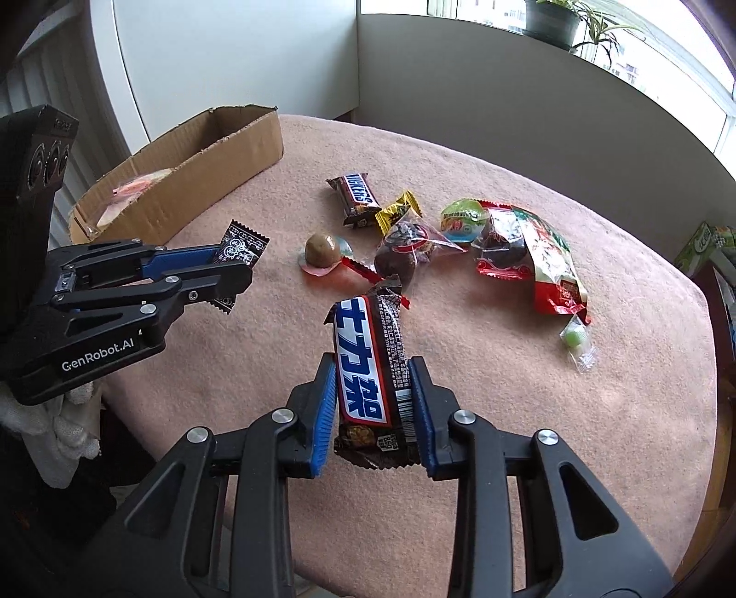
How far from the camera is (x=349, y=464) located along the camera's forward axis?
12.6 centimetres

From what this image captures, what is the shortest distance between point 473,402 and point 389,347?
0.075 meters

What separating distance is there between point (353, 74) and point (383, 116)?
0.161 m

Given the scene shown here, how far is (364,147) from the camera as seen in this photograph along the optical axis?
0.309 metres

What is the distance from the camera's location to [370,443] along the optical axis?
9.3 cm

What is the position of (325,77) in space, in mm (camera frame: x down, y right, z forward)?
(-537, -111, 564)

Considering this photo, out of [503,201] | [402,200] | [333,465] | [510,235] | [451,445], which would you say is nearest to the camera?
[451,445]

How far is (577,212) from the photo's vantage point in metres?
0.250

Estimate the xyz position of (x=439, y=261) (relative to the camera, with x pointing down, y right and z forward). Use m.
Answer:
(-0.022, 0.052, 0.208)

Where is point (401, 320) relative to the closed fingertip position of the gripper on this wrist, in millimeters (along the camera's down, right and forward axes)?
(-18, 19, 47)

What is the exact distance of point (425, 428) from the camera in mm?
76

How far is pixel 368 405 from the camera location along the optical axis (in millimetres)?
98

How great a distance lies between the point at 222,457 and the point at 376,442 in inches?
2.15

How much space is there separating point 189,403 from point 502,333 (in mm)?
206

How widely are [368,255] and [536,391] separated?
15.1 centimetres

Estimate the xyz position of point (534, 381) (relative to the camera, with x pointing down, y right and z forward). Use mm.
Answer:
(57, 103, 149)

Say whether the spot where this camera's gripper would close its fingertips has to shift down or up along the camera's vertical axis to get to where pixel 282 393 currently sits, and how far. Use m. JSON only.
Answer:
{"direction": "down", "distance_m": 0.022}

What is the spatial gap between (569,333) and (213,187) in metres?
0.330

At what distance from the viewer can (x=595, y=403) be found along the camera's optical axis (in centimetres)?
13.5

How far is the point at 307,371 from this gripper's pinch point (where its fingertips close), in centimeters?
4.7

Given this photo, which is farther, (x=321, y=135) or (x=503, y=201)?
(x=321, y=135)

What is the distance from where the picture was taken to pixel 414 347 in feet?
0.544

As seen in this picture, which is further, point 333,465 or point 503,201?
point 503,201

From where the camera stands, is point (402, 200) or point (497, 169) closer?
point (402, 200)

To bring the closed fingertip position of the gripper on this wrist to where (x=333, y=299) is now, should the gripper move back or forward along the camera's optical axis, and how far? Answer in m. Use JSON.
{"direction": "forward", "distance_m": 0.056}

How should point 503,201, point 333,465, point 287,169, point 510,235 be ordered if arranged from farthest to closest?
1. point 287,169
2. point 503,201
3. point 510,235
4. point 333,465

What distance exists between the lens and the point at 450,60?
50.5 centimetres
